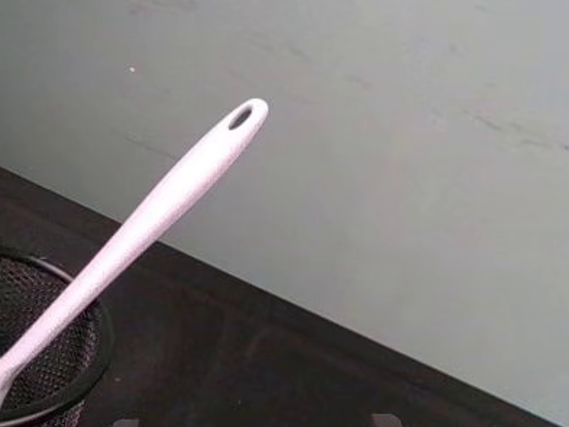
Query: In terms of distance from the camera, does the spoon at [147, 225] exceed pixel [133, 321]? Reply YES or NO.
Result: NO.
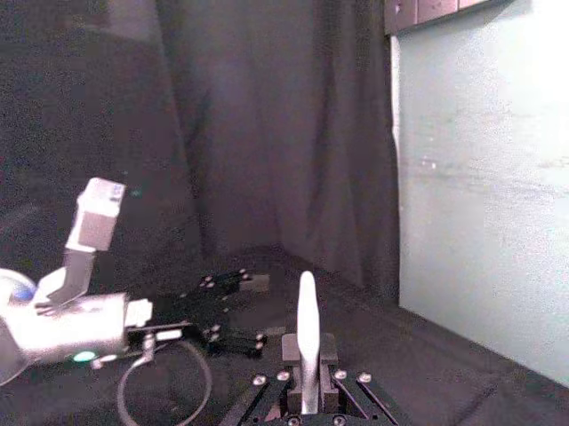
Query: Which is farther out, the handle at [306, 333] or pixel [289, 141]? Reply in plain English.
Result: Looking at the handle at [306, 333] and pixel [289, 141], the one further back is pixel [289, 141].
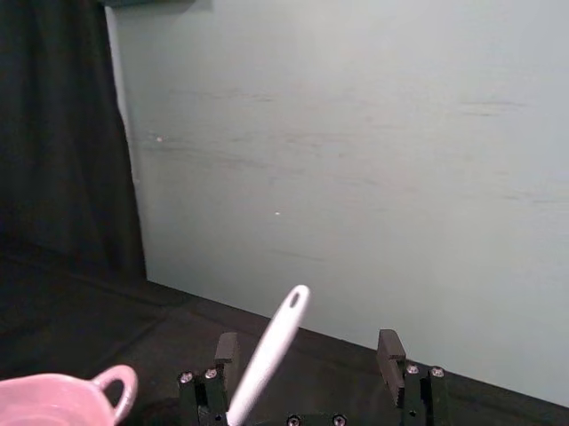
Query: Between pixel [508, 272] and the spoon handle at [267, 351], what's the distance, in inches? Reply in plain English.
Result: The vector from pixel [508, 272] to the spoon handle at [267, 351] has a length of 22.3 inches.
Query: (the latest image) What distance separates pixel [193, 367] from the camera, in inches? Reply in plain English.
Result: Relative to the camera, pixel [193, 367] sits at a depth of 15.4 inches.
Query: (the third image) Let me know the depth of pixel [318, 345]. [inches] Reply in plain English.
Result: The distance between the lens and pixel [318, 345] is 16.7 inches.
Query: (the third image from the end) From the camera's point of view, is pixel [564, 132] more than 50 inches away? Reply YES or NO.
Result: NO.
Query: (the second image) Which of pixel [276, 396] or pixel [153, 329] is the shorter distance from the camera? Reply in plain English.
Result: Measured from the camera, the closer of pixel [276, 396] and pixel [153, 329] is pixel [276, 396].
